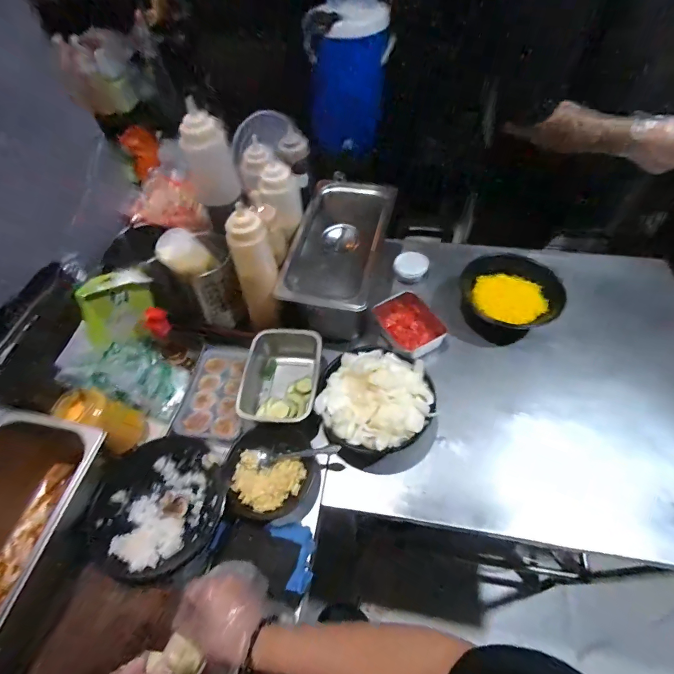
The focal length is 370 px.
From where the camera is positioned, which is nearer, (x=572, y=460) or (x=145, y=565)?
(x=145, y=565)

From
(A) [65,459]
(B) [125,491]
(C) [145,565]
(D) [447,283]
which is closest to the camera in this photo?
(C) [145,565]

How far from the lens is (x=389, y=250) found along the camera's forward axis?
93.7 centimetres

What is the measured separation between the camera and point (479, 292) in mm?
798

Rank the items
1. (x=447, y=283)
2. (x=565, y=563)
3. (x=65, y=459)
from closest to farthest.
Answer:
(x=65, y=459) → (x=447, y=283) → (x=565, y=563)

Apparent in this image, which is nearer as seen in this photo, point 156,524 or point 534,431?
point 156,524

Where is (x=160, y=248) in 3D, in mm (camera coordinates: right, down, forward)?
(-291, -146, 613)

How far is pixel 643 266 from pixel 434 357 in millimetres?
600

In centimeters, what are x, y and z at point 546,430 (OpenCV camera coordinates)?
(38.6, 17.2, 68.6)

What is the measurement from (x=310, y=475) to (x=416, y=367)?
25.3 centimetres

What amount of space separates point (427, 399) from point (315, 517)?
0.26 metres

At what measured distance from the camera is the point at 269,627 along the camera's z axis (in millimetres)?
395

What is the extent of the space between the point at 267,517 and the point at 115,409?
0.30 meters

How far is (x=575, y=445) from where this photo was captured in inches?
26.11

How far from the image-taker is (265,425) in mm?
638

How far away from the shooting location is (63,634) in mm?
470

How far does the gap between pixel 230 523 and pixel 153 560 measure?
110 millimetres

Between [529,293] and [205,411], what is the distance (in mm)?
692

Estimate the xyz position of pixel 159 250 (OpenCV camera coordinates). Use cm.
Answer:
(-29.2, -14.3, 61.1)

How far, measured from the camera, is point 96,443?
1.709ft

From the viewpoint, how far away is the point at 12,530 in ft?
1.87

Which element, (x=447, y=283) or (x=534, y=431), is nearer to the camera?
(x=534, y=431)

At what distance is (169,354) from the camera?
706 mm
